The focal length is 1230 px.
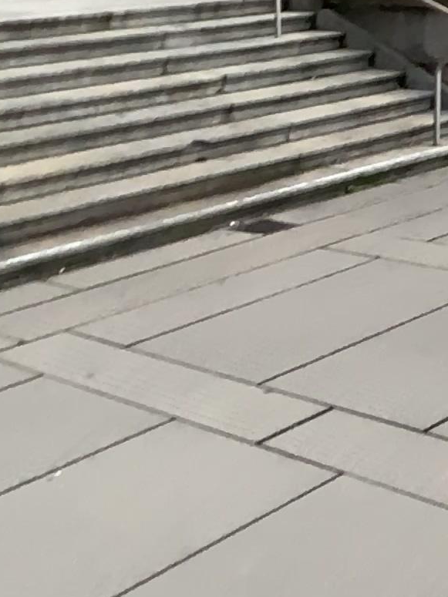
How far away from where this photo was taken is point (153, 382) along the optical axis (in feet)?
15.1

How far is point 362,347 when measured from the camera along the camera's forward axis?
4.81 metres

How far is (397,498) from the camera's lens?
3546mm

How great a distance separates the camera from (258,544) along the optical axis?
131 inches

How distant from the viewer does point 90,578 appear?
320 cm
